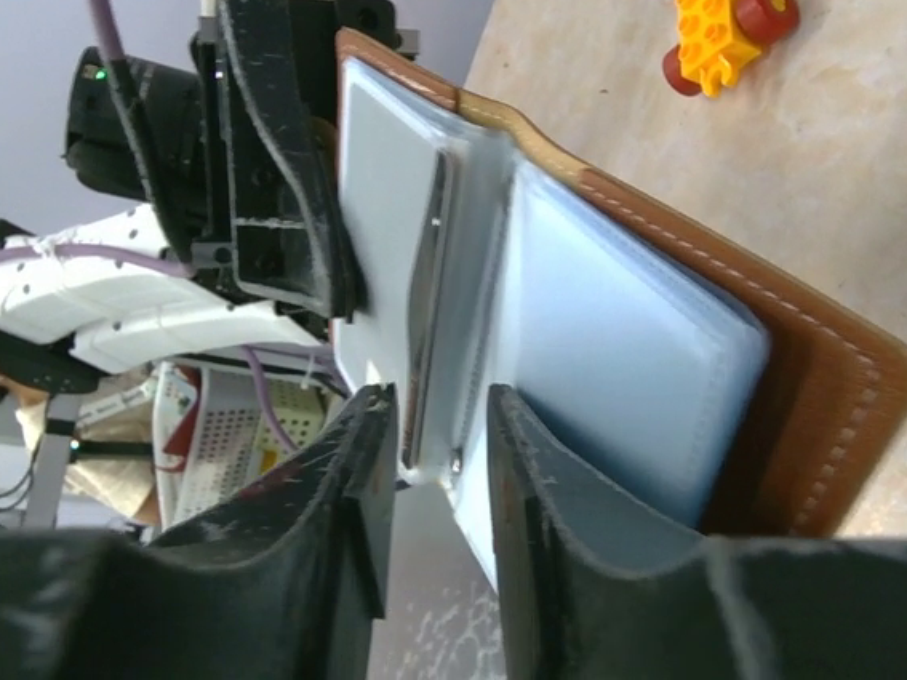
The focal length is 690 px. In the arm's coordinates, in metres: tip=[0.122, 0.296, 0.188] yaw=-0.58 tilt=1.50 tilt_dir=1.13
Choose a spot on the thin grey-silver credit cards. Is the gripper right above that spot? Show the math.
Thin grey-silver credit cards: at (426, 296)
Going straight down, the gripper lands at: (448, 398)
Error right in the picture ≈ 0.013 m, ignoring height (the point only appears left of the landing spot because of the viewpoint)
Error up in the picture ≈ 0.015 m
Picture right, in the arm's axes = (cos(yaw), sin(yaw)) = (cos(-0.58), sin(-0.58)) = (0.836, -0.548)
Picture up, in the arm's axes = (-sin(yaw), cos(yaw)) = (0.548, 0.836)
Move = error right × picture right + error up × picture up = 0.013 × (0.836, -0.548) + 0.015 × (0.548, 0.836) = (0.019, 0.005) m
New position = tip + move = (0.122, 0.296) + (0.019, 0.005) = (0.141, 0.301) m
Length of the move = √(0.019² + 0.005²) = 0.01965 m
Lined up (within 0.02 m)? 0.01965 < 0.02, so yes
